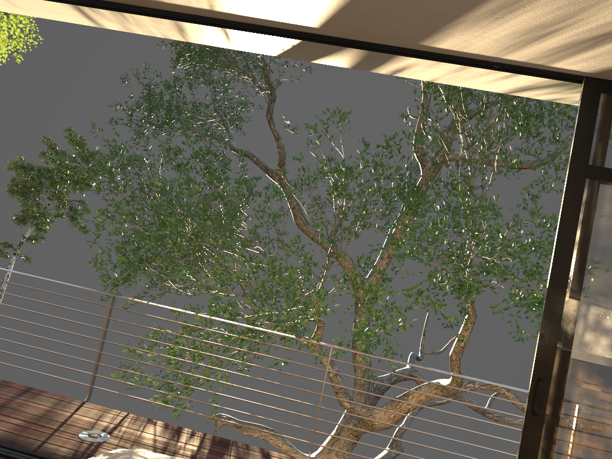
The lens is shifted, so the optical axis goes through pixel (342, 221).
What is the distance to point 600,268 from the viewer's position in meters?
2.50

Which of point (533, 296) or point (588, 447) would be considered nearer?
point (588, 447)

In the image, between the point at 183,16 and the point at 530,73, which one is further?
the point at 183,16

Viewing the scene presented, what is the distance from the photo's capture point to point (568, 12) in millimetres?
1867

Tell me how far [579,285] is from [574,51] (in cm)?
107

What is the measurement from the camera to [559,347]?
8.15 ft

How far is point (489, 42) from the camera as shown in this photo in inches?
93.3

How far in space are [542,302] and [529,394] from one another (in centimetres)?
400

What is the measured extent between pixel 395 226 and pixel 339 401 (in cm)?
520

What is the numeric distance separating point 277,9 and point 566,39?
50.7 inches

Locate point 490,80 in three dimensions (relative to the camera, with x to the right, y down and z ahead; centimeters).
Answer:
(87, -83, 311)

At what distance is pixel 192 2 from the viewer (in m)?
2.64

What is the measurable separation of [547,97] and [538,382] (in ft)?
5.80

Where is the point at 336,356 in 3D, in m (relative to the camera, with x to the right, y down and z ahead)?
(-0.08, 1.65, 6.48)

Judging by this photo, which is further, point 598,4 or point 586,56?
point 586,56

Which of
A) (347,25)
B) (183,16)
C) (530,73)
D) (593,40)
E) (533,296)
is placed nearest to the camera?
(593,40)

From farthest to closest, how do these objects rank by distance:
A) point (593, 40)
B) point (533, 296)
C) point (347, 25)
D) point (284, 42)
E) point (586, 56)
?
point (533, 296)
point (284, 42)
point (347, 25)
point (586, 56)
point (593, 40)

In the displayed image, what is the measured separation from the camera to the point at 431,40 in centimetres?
251

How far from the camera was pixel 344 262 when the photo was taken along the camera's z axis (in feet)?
38.3

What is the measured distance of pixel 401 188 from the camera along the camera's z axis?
7.16 metres

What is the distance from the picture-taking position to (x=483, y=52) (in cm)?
254

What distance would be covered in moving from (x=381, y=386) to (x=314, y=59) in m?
9.38

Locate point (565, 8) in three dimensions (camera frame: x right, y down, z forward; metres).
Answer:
(0.77, -0.74, 1.84)
